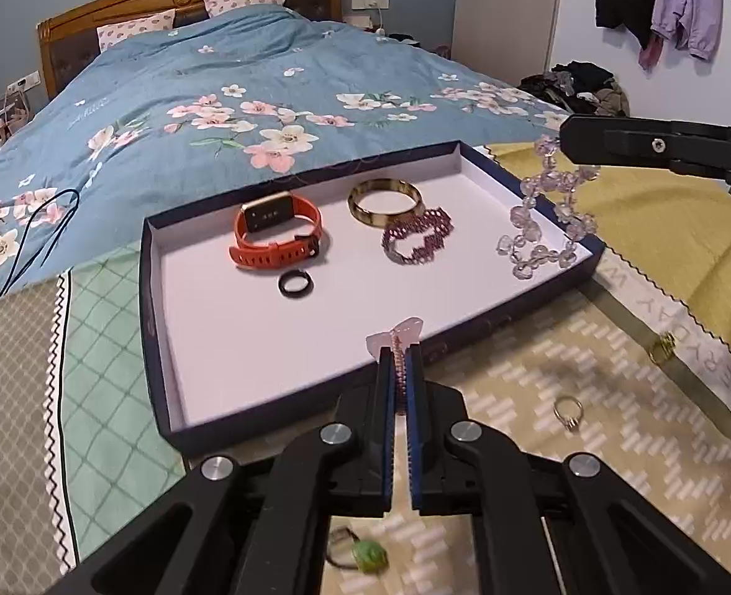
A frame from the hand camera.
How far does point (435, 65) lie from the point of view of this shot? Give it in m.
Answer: 1.026
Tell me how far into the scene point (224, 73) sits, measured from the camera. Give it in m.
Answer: 0.902
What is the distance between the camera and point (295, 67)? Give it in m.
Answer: 1.018
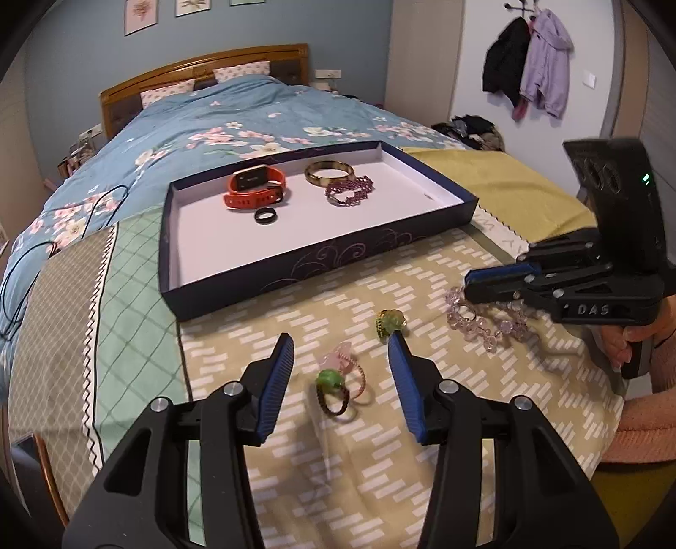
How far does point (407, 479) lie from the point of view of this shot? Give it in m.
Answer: 0.098
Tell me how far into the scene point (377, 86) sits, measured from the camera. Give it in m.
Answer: 2.174
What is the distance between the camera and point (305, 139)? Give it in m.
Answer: 0.688
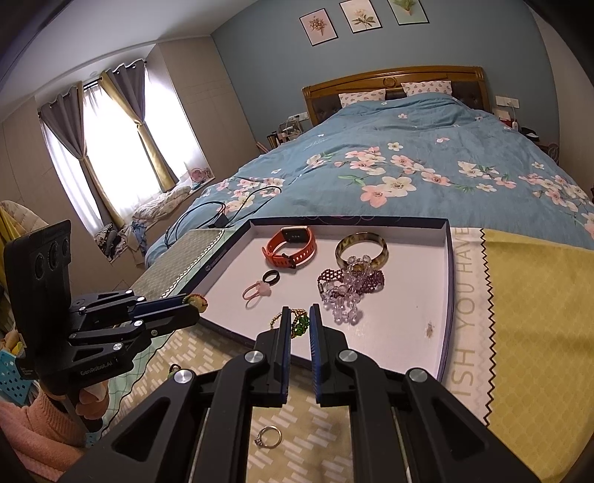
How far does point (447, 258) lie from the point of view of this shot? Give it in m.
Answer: 0.193
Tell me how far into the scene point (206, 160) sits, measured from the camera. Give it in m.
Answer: 2.236
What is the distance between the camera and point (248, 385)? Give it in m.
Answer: 0.068
